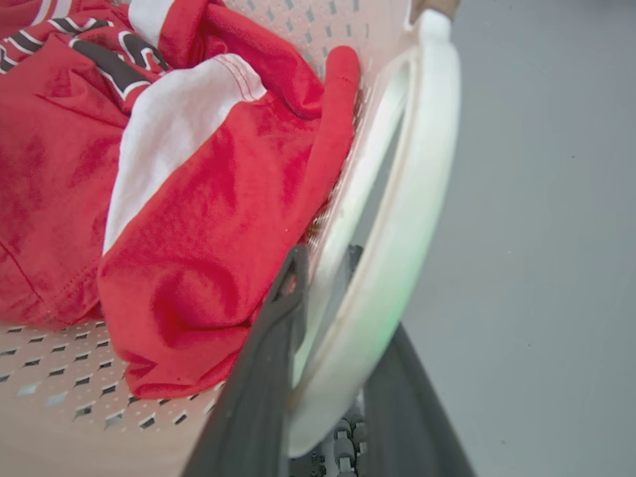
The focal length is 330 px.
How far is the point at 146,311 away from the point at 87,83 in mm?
123

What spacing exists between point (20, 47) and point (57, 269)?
13.1 cm

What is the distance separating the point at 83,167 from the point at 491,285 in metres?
0.40

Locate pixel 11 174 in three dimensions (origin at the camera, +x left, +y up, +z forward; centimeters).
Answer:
(15.2, 3.2, 15.6)

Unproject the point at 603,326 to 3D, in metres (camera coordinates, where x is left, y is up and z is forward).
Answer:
(-0.327, -0.101, 0.361)

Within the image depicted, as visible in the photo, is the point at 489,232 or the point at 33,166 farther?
the point at 489,232

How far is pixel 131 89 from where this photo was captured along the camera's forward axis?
0.536 ft

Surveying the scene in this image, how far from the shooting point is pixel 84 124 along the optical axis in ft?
0.52

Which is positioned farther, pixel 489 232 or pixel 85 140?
pixel 489 232

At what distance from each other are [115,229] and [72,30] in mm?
131

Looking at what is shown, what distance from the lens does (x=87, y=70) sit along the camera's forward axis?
16.5 cm

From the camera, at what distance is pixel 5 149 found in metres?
0.15

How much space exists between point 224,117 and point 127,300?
103 millimetres

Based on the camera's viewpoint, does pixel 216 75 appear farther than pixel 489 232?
No

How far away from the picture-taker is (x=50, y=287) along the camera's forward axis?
0.529 feet

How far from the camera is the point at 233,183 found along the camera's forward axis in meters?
0.17

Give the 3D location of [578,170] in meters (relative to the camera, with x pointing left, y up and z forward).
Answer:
(-0.354, 0.093, 0.431)

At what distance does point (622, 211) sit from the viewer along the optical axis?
0.43 metres

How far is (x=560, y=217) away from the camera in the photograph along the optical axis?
428mm

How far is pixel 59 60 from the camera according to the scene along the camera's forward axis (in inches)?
6.45

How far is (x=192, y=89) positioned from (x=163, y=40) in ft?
0.18
